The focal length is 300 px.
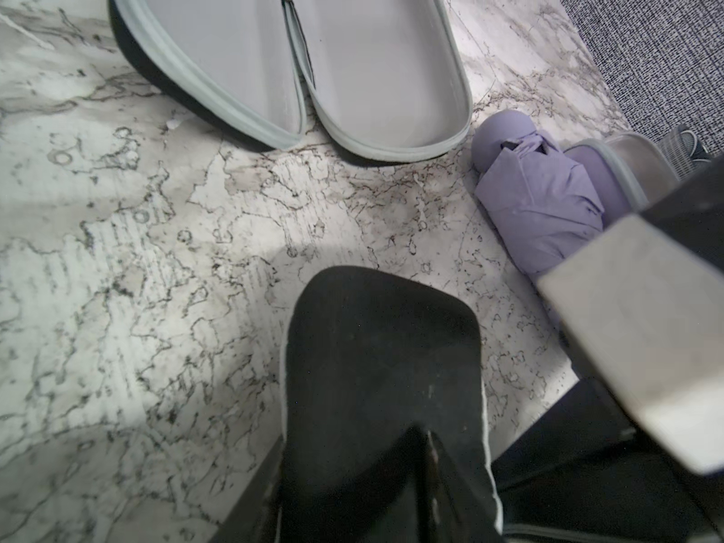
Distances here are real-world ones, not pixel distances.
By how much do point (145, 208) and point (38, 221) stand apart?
0.029m

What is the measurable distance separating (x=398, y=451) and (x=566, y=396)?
6.5 centimetres

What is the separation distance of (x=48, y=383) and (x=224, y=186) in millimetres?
82

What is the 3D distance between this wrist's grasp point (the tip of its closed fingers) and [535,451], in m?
0.063

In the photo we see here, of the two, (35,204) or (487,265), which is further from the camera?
(487,265)

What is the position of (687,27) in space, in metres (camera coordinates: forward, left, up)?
(0.470, -0.475, 0.336)

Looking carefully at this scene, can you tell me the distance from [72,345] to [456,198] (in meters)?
0.197

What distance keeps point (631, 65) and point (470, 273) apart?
1.945 feet

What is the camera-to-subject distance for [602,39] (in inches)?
20.98

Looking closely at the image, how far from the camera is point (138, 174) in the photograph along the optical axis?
110mm

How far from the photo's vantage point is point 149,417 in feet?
0.295

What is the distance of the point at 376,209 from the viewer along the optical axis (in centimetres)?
16.3

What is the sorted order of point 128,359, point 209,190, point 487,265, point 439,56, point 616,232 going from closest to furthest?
1. point 616,232
2. point 128,359
3. point 209,190
4. point 439,56
5. point 487,265

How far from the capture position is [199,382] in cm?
9.9

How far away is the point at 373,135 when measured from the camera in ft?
0.538

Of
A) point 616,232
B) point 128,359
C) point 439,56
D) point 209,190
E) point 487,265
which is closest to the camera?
point 616,232

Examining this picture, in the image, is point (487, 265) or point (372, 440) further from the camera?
point (487, 265)

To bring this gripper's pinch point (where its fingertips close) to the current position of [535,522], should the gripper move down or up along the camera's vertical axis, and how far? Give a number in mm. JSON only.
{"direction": "down", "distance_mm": 24}

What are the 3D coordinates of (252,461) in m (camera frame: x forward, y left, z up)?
(0.100, 0.037, -0.060)

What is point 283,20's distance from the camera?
6.20 inches

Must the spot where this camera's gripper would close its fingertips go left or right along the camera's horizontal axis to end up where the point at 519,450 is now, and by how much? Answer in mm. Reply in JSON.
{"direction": "right", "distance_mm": 59}

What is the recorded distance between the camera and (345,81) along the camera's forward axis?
16.9 cm

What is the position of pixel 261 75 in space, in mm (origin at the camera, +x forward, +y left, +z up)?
(142, 47, 85)

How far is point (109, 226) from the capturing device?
0.328 ft

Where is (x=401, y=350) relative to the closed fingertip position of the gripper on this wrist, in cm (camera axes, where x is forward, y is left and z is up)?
(0.1, -1.6, 2.9)

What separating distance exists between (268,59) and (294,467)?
16.1 cm

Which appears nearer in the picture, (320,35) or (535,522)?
(535,522)
